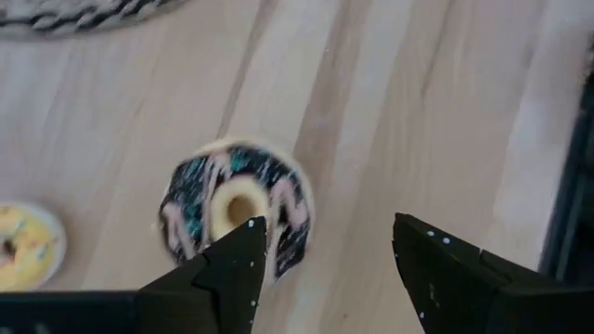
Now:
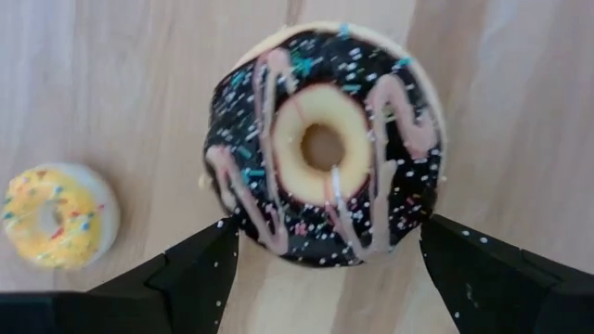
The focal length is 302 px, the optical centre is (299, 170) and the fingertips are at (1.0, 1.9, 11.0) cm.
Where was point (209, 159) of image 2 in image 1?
[164, 213]
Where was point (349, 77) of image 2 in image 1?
[262, 176]
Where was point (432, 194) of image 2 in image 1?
[302, 249]
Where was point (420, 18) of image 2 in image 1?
[302, 135]
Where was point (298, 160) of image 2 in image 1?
[224, 219]
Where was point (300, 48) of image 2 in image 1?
[236, 155]
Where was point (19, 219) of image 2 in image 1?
out of view
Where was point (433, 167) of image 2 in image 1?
[303, 234]
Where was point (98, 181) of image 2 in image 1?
[55, 220]
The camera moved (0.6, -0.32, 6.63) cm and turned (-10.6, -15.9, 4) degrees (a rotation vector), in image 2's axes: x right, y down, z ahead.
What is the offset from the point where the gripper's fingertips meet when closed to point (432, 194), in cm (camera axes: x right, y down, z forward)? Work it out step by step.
Match in image 1: (302, 249)
Lens distortion: small
With the camera's turn undone = (302, 249) rotated by (10.6, 15.9, -4) degrees = (391, 190)
Disparity in x = 391 - 432 = -41 px
Pixels from centre = 391 - 299 = 92 px
Depth = (focal length * move right - pixels from centre * move ahead) / disparity = (302 * 0.6 - 92 * 6.63) / (-41) = (181.2 - 609.96) / (-41) = -428.76 / (-41) = 10.5 cm
Right of the camera = (x - centre x) * depth / focal length = (432 - 299) * 10.5 / 302 = 4.6 cm
Down from the camera = (y - centre y) * depth / focal length = (194 - 170) * 10.5 / 302 = 0.8 cm
Offset = (right, down, depth) - fingertips = (4.6, 0.8, 10.5) - (1.0, 1.9, 11.0) = (3.6, -1.1, -0.5) cm
Between the fingers? maybe
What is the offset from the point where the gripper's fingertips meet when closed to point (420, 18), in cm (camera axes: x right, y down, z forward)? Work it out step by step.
Match in image 1: (302, 135)
Lens distortion: small
With the camera's turn undone = (302, 135) rotated by (10.6, 15.9, -4) degrees = (386, 70)
Disparity in y = 70 - 18 = 52 px
Pixels from centre = 70 - 170 = -100 px
Depth = (focal length * move down - pixels from centre * move ahead) / disparity = (302 * (-0.32) - (-100) * 6.63) / 52 = (-96.64 - (-663)) / 52 = 566.36 / 52 = 10.9 cm
Right of the camera = (x - centre x) * depth / focal length = (420 - 299) * 10.9 / 302 = 4.4 cm
Down from the camera = (y - centre y) * depth / focal length = (18 - 170) * 10.9 / 302 = -5.5 cm
Offset = (right, down, depth) - fingertips = (4.4, -5.5, 10.9) - (1.0, 1.9, 11.0) = (3.4, -7.4, -0.1) cm
Between the fingers? no
